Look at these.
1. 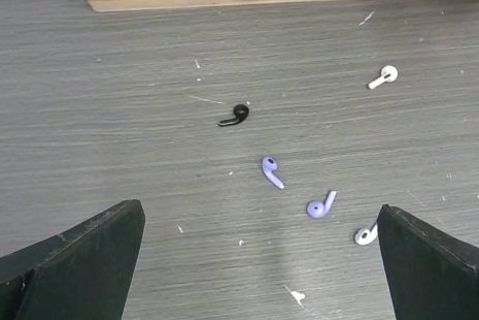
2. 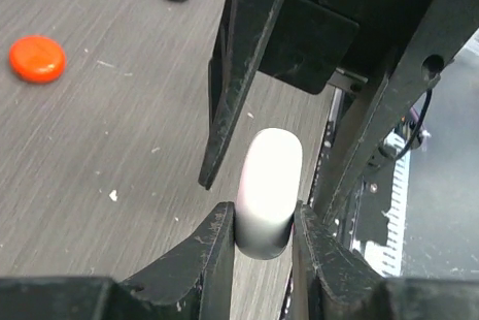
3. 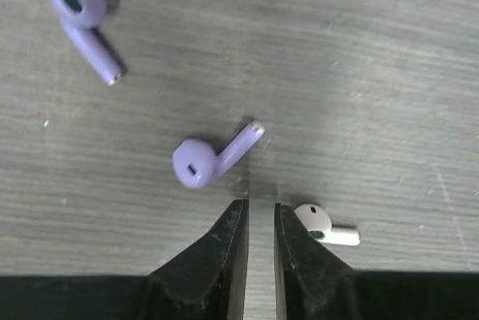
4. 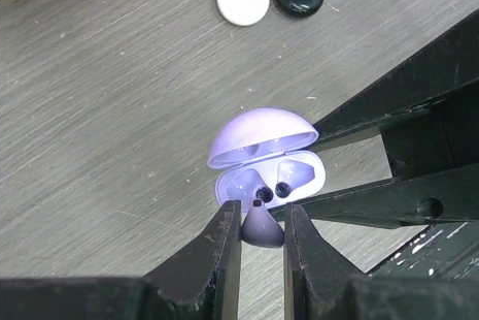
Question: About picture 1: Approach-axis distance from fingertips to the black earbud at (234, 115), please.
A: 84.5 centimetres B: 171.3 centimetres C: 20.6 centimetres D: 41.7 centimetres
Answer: C

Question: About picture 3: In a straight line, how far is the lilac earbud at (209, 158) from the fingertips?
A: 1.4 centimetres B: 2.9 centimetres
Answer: B

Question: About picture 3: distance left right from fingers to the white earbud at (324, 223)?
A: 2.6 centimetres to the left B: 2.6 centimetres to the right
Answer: B

